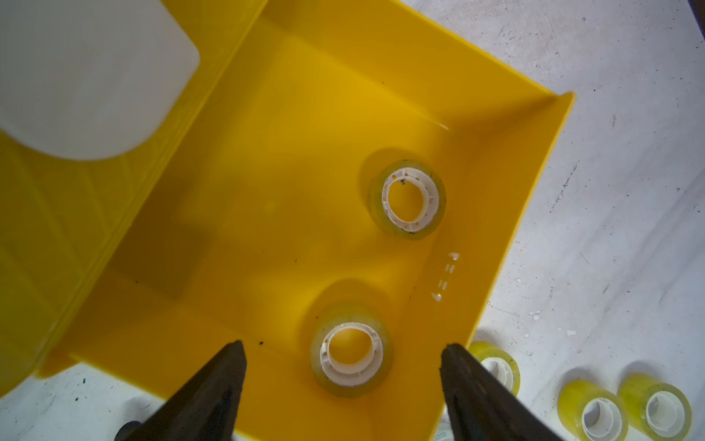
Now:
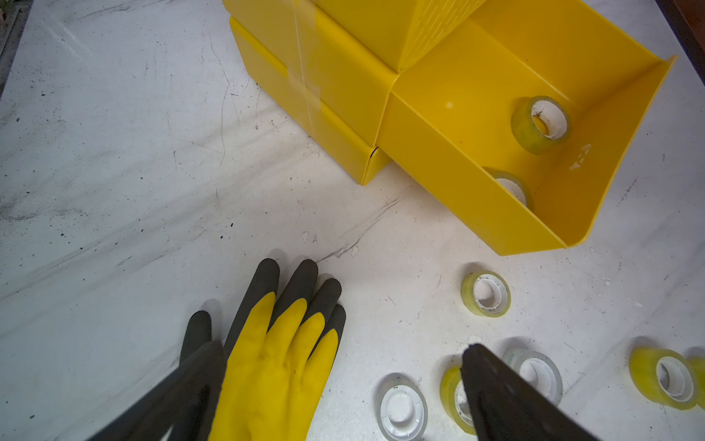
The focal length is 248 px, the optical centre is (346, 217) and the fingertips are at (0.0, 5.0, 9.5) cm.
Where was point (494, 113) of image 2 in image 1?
[341, 188]
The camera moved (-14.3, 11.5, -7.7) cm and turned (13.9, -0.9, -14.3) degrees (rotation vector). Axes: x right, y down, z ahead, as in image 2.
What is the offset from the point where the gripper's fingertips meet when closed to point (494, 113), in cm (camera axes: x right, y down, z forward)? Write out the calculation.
Match in image 1: (341, 188)
Lens distortion: small
Corrected for the turn = (341, 188) rotated by (-13.9, 0.9, 14.3) degrees = (345, 248)
Shift in x = 345 - 494 = -149 px
Pixels from centre = 345 - 346 = -1 px
Depth = (focal length × move right - pixels from centre × move ahead) / shift = (248 × (-14.3) - (-1) × (-7.7)) / (-149) = (-3546.4 - 7.7) / (-149) = -3554.1 / (-149) = 23.9 cm
Right of the camera ≈ 14.3 cm
Down from the camera ≈ -9.3 cm
From the fingertips = (right, down, depth) - fingertips = (14.3, -9.3, 23.9) - (0.0, 5.0, 9.5) = (14.3, -14.3, 14.4) cm
Would closing now pinch that exact spot? no
